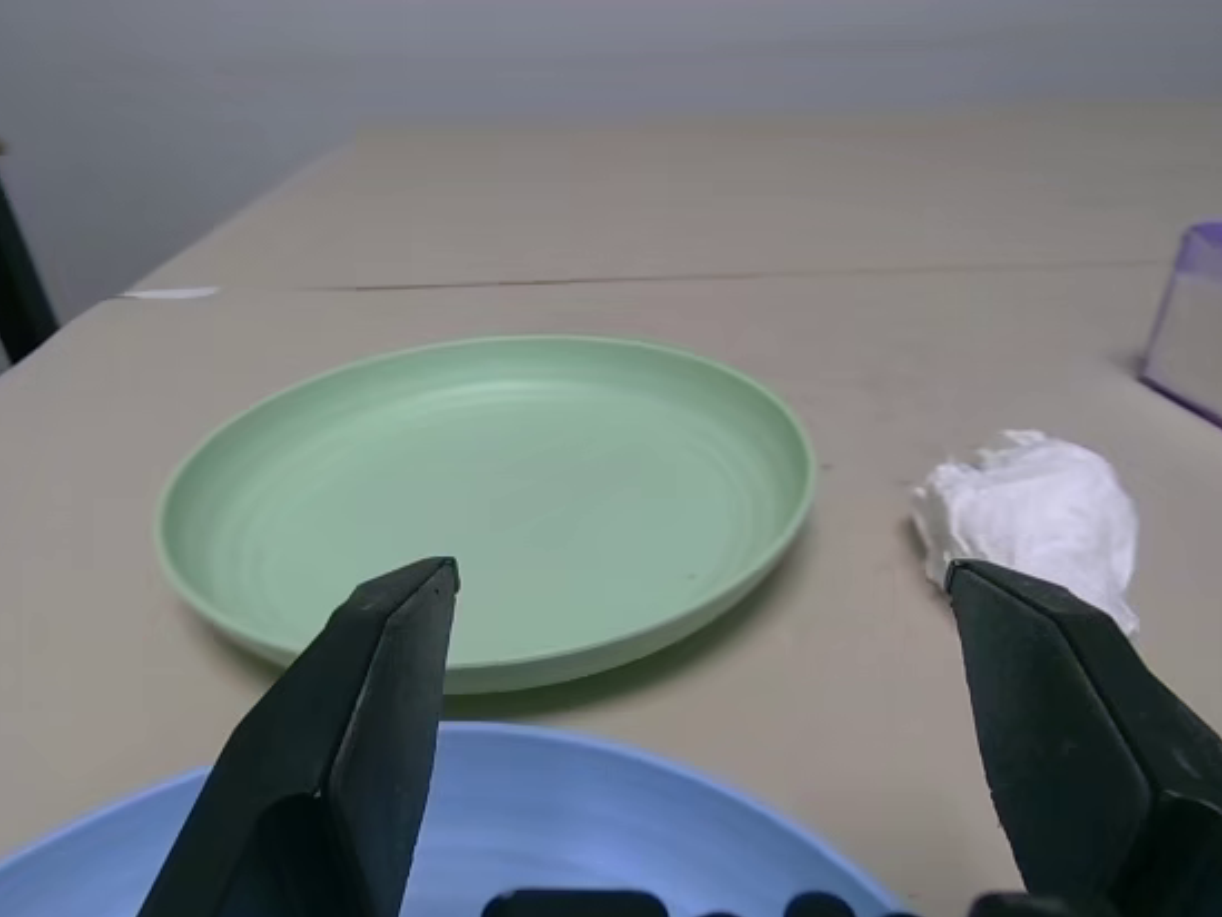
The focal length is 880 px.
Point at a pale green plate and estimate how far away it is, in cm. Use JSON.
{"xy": [488, 490], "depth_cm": 29.9}
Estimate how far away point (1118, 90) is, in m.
1.038
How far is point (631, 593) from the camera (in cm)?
24.5
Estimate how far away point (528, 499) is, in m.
0.293
